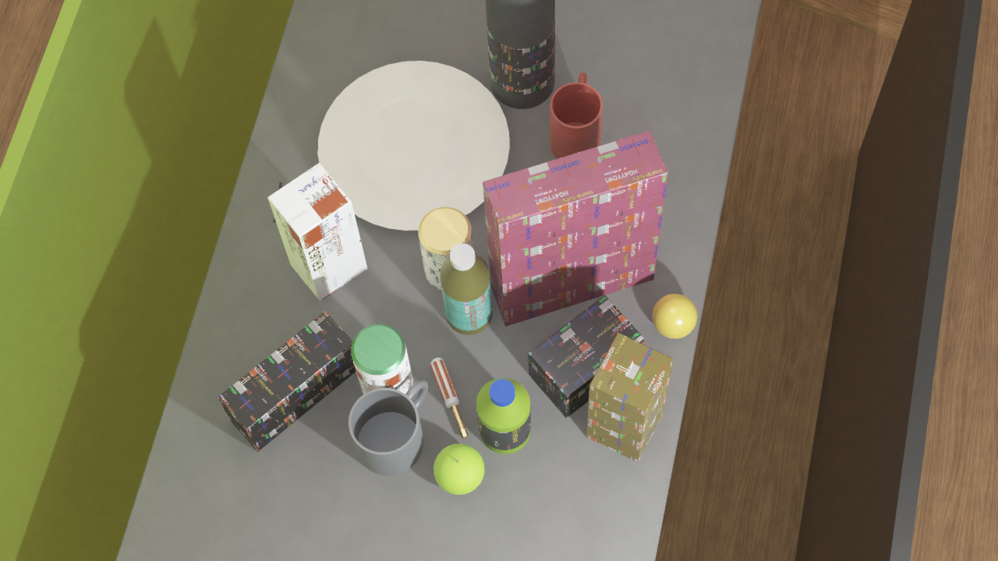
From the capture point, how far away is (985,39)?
3.23 meters

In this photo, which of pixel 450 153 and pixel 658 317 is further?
pixel 450 153

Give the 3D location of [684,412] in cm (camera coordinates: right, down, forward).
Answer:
(32.2, 22.9, 294.9)

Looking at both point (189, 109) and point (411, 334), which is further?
point (189, 109)

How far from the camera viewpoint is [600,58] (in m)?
2.34

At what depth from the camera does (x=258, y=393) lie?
6.777ft

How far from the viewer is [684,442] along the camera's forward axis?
2926 millimetres

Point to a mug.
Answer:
(575, 112)

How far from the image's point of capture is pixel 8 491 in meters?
2.09

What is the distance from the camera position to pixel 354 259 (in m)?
2.17

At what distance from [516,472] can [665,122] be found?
53.0 cm

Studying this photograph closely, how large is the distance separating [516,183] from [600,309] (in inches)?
9.93

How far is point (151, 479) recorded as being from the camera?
2116 millimetres

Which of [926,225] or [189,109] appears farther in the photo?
[189,109]

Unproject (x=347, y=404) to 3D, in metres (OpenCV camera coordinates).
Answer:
(-0.191, 0.157, 2.148)

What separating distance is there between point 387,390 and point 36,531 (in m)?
0.52

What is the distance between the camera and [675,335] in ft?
7.01

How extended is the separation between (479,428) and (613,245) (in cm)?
27.7
